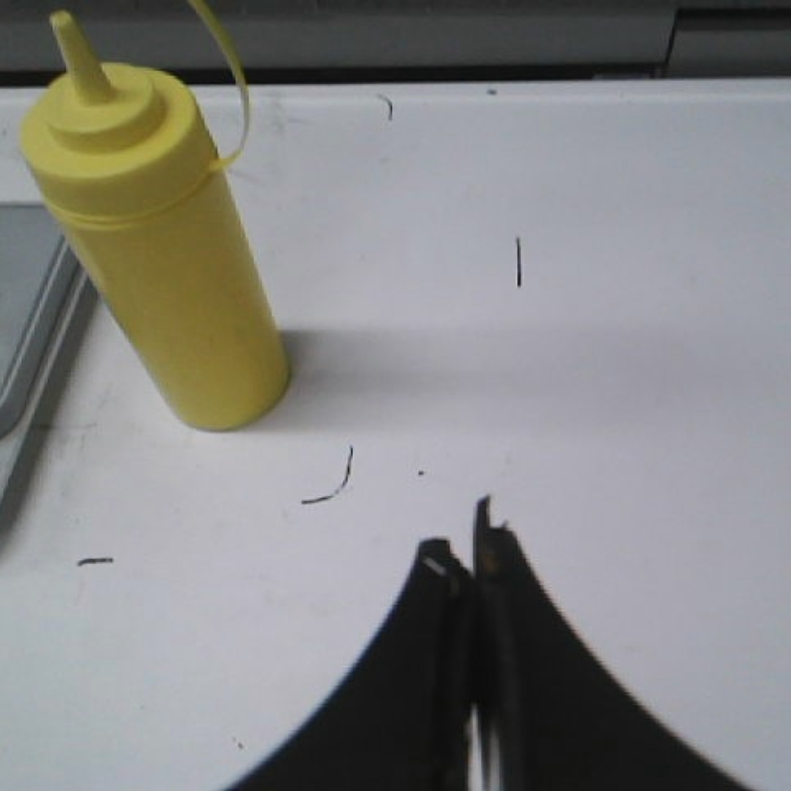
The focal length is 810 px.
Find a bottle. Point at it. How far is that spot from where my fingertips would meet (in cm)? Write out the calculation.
Where the fingertips would meet: at (475, 599), depth: about 11.7 cm
Bottle: at (117, 147), depth: about 27.0 cm
Ahead = object depth - fingertip depth = 27.0 - 11.7 = 15.3 cm
Right of the fingertips: about -11.4 cm
Down from the fingertips: about -10.8 cm
Distance = sqrt(ahead^2 + right^2 + down^2) = sqrt(15.3^2 + (-11.4)^2 + (-10.8)^2) = 21.9 cm
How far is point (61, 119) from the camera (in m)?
0.27
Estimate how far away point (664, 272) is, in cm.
45.1
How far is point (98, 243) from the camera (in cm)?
28.7
